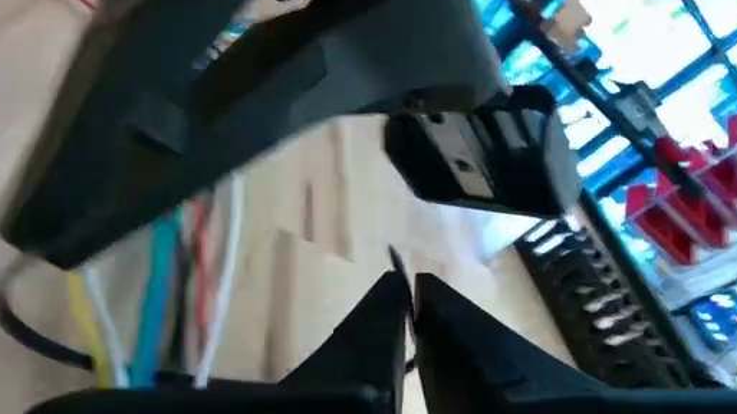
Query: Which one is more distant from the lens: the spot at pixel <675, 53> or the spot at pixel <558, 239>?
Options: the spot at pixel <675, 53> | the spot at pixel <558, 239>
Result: the spot at pixel <675, 53>
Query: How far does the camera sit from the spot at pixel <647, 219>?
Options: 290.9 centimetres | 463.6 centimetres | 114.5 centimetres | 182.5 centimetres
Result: 290.9 centimetres
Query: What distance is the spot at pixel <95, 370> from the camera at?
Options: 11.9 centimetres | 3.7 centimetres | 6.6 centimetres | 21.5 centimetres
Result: 11.9 centimetres
